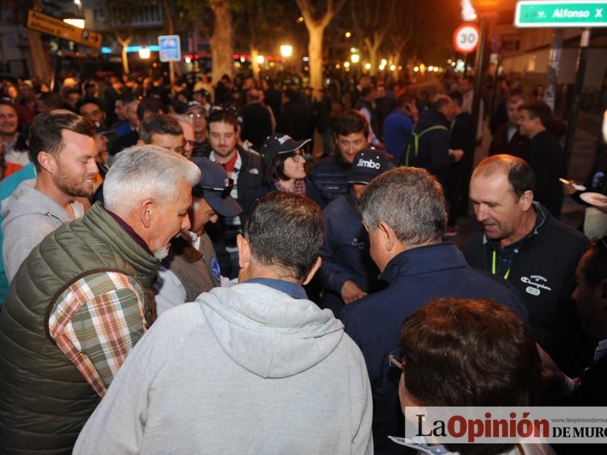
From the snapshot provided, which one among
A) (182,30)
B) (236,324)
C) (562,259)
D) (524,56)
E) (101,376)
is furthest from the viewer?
(182,30)

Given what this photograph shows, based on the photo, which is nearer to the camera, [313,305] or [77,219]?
[313,305]

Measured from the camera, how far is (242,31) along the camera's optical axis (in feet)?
134

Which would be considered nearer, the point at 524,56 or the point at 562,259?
the point at 562,259

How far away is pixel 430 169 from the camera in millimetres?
7171

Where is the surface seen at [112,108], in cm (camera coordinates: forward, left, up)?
(1304, 520, 325)

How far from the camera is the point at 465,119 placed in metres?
8.03

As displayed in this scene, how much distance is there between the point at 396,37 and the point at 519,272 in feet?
143

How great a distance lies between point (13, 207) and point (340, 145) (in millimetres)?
3087

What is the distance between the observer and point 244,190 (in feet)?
16.6

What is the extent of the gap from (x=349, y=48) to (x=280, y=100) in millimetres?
36946

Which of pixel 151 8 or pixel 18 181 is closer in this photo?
pixel 18 181

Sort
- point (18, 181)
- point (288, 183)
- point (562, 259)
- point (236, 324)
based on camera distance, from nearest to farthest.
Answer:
point (236, 324), point (562, 259), point (18, 181), point (288, 183)

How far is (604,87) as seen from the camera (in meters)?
19.2

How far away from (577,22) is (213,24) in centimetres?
1747

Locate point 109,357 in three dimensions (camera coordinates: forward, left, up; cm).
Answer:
(178, 72, -48)

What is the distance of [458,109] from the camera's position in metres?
8.92

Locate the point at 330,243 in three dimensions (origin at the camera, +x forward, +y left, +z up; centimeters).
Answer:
(368, -21, -12)

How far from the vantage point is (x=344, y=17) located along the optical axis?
3899 cm

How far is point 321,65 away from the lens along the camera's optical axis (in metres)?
22.3

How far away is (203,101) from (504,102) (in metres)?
7.10

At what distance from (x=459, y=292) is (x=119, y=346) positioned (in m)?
1.41

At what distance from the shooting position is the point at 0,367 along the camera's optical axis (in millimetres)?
1920
